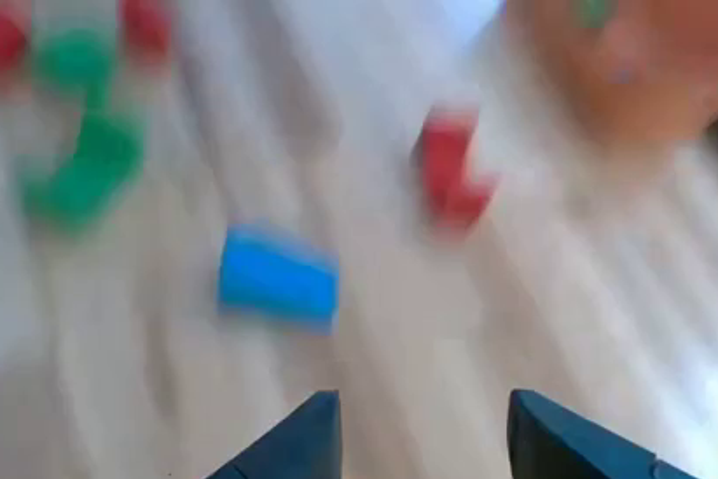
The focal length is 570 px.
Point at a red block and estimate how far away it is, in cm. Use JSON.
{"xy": [147, 27], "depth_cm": 32.3}
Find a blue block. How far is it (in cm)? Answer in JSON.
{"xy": [280, 280], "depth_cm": 28.7}
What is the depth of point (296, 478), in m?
0.071
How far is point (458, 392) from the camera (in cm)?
30.5
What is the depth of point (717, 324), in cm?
37.6
